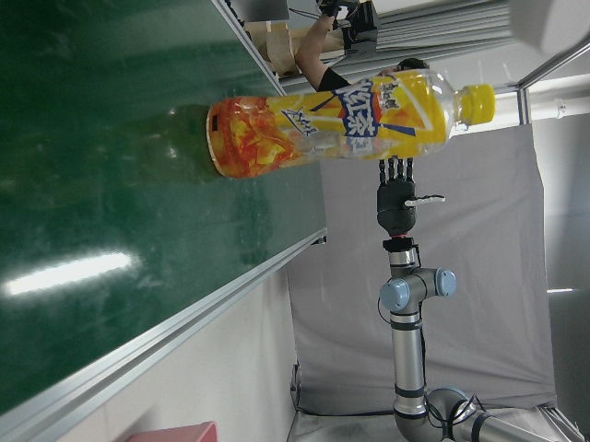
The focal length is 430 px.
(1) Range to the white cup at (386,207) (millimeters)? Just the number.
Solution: No white cup in this image.
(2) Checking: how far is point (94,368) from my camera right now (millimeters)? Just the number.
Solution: 171
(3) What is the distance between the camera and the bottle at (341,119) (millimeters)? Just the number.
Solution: 326
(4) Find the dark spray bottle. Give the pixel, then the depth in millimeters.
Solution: Not in view.
